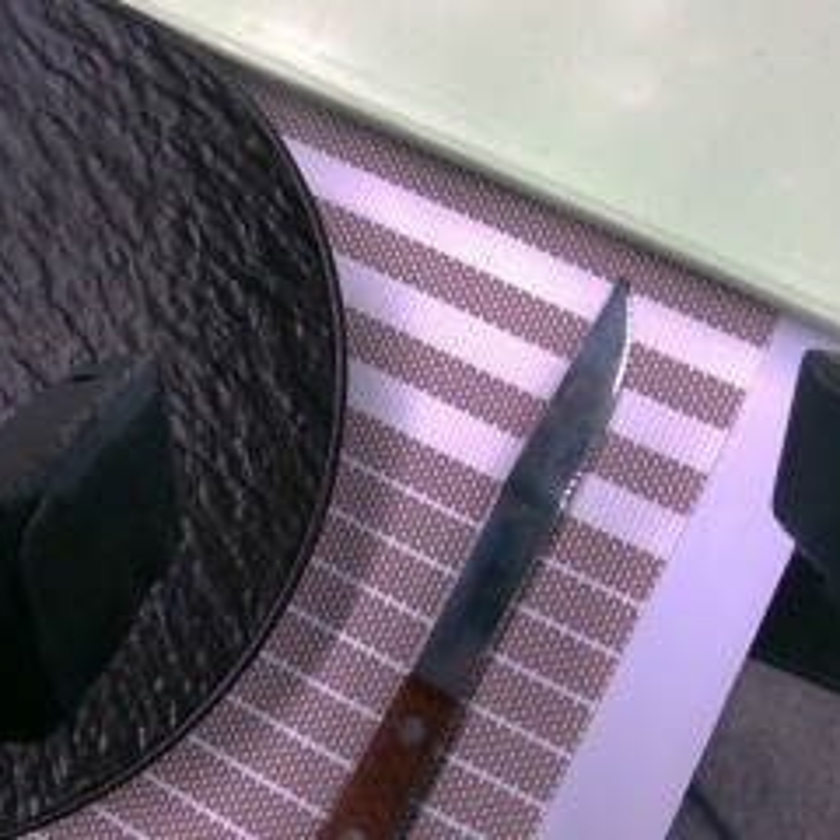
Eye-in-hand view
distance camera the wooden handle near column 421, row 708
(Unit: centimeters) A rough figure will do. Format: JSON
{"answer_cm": 17}
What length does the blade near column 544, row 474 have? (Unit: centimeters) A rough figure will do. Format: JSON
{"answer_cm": 10}
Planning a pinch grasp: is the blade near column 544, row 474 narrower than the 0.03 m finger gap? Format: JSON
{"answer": true}
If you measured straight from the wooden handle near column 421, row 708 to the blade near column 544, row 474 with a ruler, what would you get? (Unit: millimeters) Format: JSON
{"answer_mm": 60}
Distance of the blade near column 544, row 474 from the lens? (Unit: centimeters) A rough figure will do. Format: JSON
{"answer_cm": 18}
